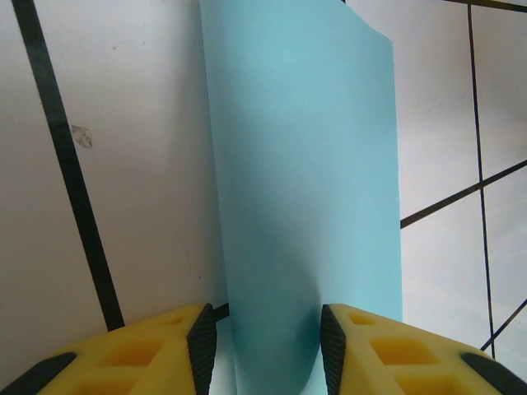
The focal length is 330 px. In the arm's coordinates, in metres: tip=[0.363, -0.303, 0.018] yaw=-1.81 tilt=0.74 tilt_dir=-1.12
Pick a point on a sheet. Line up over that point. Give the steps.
Sheet: pixel (305, 164)
Where the gripper would land: (266, 317)
Error right in the picture ~ 0.016 m
Error up in the picture ~ 0.045 m
Picture right, in the arm's axes = (cos(yaw), sin(yaw)) = (cos(-1.81), sin(-1.81)) = (-0.237, -0.972)
Picture up, in the arm's axes = (-sin(yaw), cos(yaw)) = (0.972, -0.237)
Move = error right * picture right + error up * picture up = 0.016 * (-0.237, -0.972) + 0.045 * (0.972, -0.237) = (0.040, -0.026) m
New position = tip + move = (0.363, -0.303) + (0.040, -0.026) = (0.403, -0.329) m
Length of the move = sqrt(0.040**2 + (-0.026)**2) = 0.048 m
Lined up before moving (within 0.02 m)? 0.048 >= 0.02, so no
